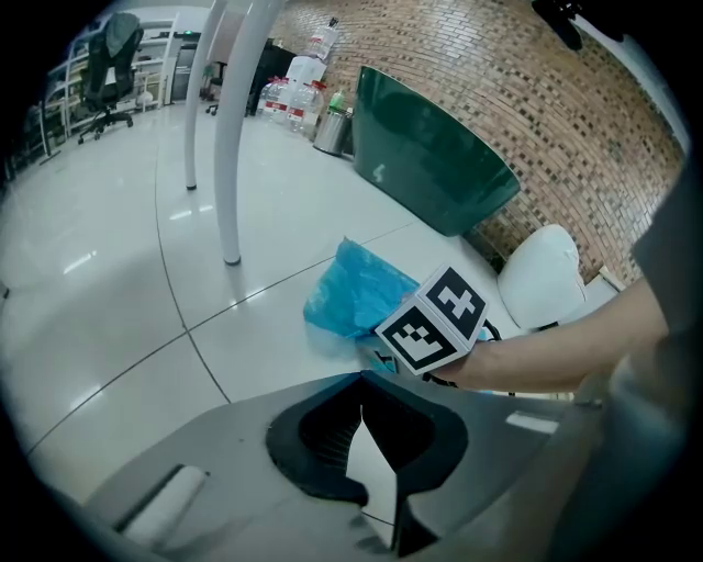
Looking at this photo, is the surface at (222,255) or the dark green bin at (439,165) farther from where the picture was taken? The dark green bin at (439,165).
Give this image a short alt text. Fisheye view of an arm with a marker-covered block reaching over a shiny tiled floor in a cluttered room.
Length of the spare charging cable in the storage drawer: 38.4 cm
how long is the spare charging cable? 38.4 cm
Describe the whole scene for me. Fisheye view of an indoor room with glossy pale floor tiles and a wall of small brown and tan tiles. An arm reaches in from the right near a white block with black square markers and some crumpled plastic, with a big tapered green container behind. White legs, water bottles and an office chair are further back, and a grey gripper part fills the bottom.
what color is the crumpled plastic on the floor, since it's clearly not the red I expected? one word Blue
